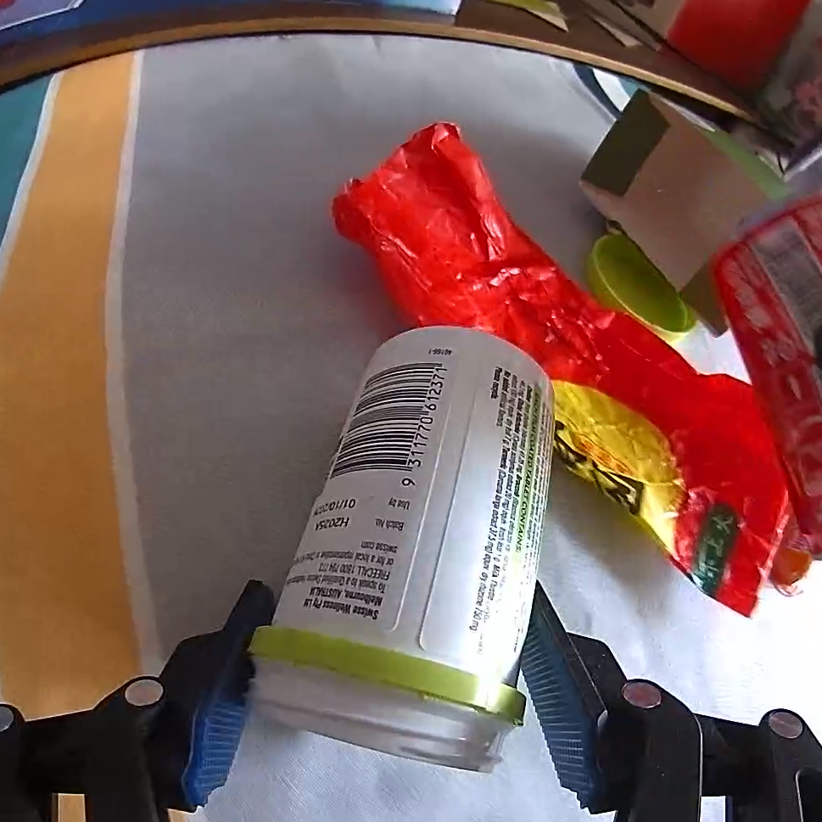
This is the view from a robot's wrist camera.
Question: If you stood in front of the camera facing into its lens, which hand would be on the side of the plastic bag near column 670, row 439: left or right?
Answer: left

Question: Which way should a virtual pan shift the view, left or right, so that the plastic bag near column 670, row 439 drifts toward the centre?
Answer: right

